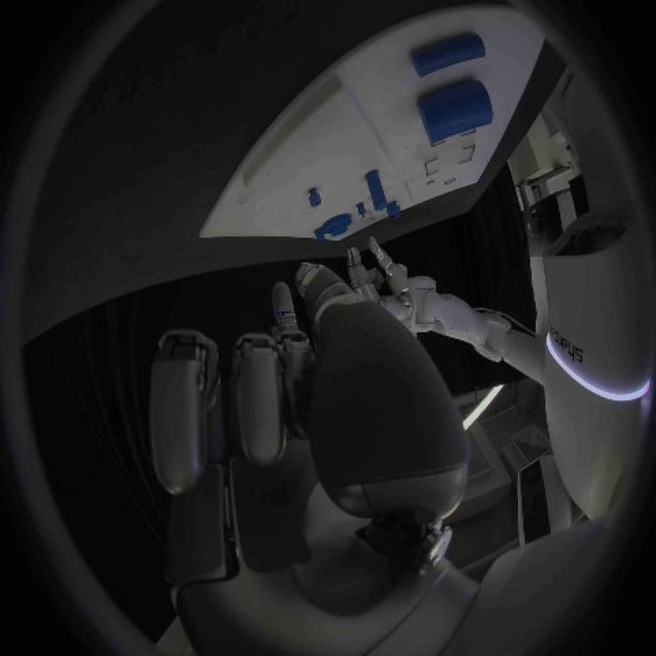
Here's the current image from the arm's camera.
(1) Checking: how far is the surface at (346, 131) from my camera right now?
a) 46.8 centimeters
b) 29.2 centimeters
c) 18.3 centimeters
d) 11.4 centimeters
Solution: d
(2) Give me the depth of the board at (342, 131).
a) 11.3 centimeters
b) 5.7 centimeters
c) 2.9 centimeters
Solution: a
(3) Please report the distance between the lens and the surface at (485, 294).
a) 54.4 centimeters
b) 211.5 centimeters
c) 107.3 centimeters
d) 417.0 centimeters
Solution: c
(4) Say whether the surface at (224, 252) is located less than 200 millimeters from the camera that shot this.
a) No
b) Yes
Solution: a
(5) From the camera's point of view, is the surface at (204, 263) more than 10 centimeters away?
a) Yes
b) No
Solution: a
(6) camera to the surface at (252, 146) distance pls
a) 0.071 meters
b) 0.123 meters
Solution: b
